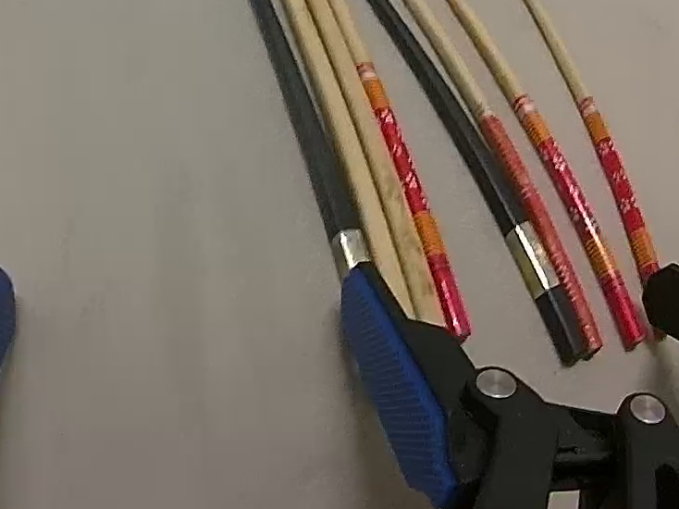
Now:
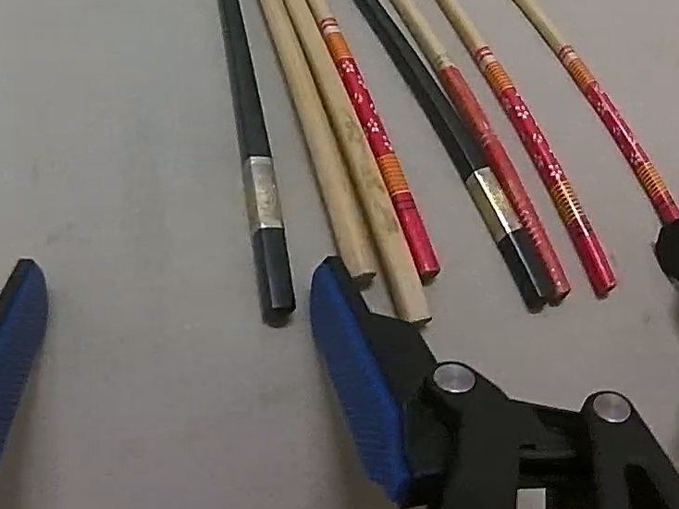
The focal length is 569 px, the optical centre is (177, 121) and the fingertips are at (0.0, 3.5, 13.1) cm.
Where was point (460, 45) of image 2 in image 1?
[499, 94]
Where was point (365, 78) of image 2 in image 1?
[403, 129]
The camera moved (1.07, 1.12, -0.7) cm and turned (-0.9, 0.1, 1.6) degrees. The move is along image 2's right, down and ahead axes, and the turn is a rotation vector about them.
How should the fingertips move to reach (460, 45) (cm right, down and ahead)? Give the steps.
In image 1: (499, 94)
Lens distortion: too large to triangulate
Estimated depth ~ 17.9 cm
Right of the camera ~ 9.8 cm
Down from the camera ~ -2.6 cm
Offset = (right, down, depth) - fingertips = (9.8, -2.6, 17.9) - (0.0, 3.5, 13.1) = (9.8, -6.1, 4.8) cm
If I closed now, would that point be between the fingertips? no
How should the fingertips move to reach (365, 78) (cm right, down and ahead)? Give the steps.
In image 1: (403, 129)
Lens distortion: too large to triangulate
Estimated depth ~ 16.8 cm
Right of the camera ~ 5.8 cm
Down from the camera ~ -1.3 cm
Offset = (right, down, depth) - fingertips = (5.8, -1.3, 16.8) - (0.0, 3.5, 13.1) = (5.8, -4.8, 3.7) cm
If I closed now, would that point be between the fingertips? no
